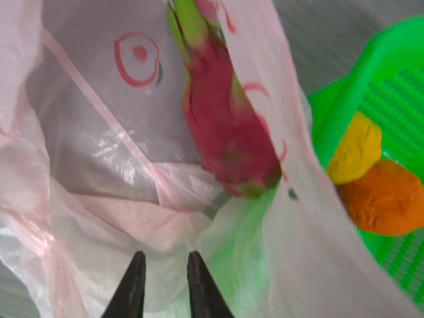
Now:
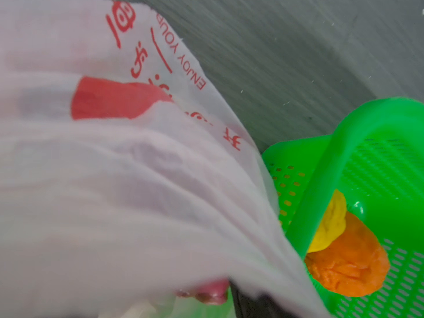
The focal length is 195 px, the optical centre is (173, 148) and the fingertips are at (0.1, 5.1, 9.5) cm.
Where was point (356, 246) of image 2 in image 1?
[394, 181]
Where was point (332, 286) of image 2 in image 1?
[369, 224]
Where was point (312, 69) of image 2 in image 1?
[346, 29]
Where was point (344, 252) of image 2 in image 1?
[382, 185]
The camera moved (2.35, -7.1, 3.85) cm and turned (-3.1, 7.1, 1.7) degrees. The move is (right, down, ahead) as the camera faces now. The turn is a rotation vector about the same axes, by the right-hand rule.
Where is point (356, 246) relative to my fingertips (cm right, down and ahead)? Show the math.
Same point in image 1: (394, 181)
Lens distortion: small
Without the rotation = (394, 181) rotated by (3.1, -7.1, -1.7) degrees = (345, 162)
Parallax in y = 162 - 246 = -84 px
Pixels from centre = 162 - 148 = 14 px
Depth = (focal length * move down - pixels from centre * move ahead) / parallax = (195 * (-7.1) - 14 * 3.85) / (-84) = (-1384.5 - 53.9) / (-84) = -1438.4 / (-84) = 17.1 cm
Right of the camera ~ 16.2 cm
Down from the camera ~ 8.0 cm
From the fingertips = (right, down, depth) - fingertips = (16.2, 8.0, 17.1) - (0.1, 5.1, 9.5) = (16.1, 2.9, 7.6) cm
Between the fingers? no
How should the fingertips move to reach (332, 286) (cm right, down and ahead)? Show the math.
Same point in image 1: (369, 224)
Lens distortion: small
Without the rotation = (369, 224) rotated by (3.1, -7.1, -1.7) degrees = (325, 200)
Parallax in y = 200 - 286 = -86 px
Pixels from centre = 200 - 148 = 52 px
Depth = (focal length * move down - pixels from centre * move ahead) / parallax = (195 * (-7.1) - 52 * 3.85) / (-86) = (-1384.5 - 200.2) / (-86) = -1584.7 / (-86) = 18.4 cm
Right of the camera ~ 15.1 cm
Down from the camera ~ 12.2 cm
From the fingertips = (right, down, depth) - fingertips = (15.1, 12.2, 18.4) - (0.1, 5.1, 9.5) = (15.0, 7.1, 8.9) cm
Between the fingers? no
